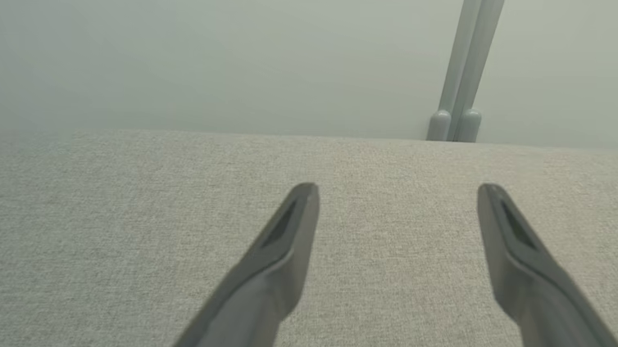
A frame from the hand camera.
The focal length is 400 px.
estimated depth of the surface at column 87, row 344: 0.211 m
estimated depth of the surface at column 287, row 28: 0.602 m
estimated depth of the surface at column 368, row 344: 0.206 m
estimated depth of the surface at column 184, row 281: 0.238 m
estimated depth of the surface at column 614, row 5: 0.562 m
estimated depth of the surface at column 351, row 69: 0.646 m
